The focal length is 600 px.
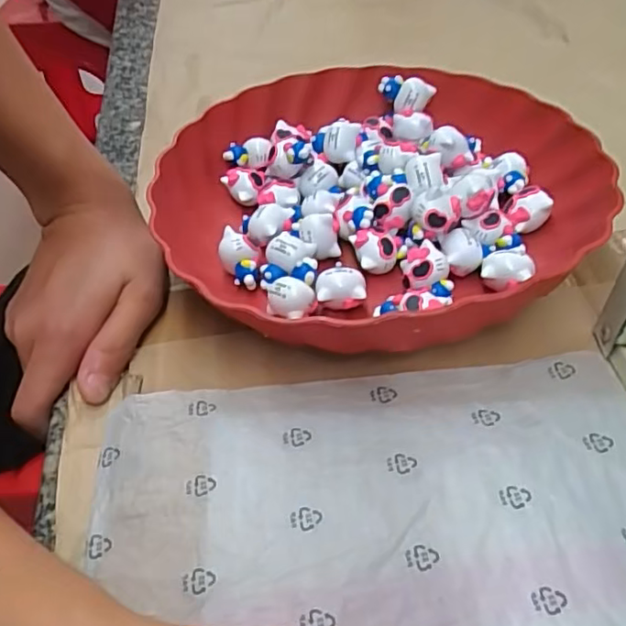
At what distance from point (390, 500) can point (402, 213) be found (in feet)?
0.536

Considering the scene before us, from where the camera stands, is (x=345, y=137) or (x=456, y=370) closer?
(x=456, y=370)

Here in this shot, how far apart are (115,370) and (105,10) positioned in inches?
49.73

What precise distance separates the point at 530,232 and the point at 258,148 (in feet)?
0.580

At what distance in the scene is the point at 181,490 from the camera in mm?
245

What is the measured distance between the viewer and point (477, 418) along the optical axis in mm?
267

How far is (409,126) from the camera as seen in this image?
1.310 ft

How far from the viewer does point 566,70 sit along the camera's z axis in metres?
0.526

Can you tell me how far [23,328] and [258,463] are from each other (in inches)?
5.67

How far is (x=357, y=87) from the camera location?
0.428m

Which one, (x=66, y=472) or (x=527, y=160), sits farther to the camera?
(x=527, y=160)

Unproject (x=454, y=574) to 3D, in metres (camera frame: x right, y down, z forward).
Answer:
(0.052, 0.096, 0.221)

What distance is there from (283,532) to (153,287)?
0.496 feet

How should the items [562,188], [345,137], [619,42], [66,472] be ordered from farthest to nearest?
[619,42], [345,137], [562,188], [66,472]

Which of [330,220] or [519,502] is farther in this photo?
[330,220]

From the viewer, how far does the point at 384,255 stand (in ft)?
1.069

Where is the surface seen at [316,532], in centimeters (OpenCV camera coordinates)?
(0.1, 8.5, 23.1)

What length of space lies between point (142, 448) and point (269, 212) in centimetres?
15.9

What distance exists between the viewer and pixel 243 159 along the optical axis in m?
0.390

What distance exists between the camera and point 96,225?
322 mm

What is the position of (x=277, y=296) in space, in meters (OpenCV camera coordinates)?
(-0.018, -0.008, 0.306)

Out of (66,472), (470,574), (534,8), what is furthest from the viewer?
(534,8)

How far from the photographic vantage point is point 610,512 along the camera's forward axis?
238 mm
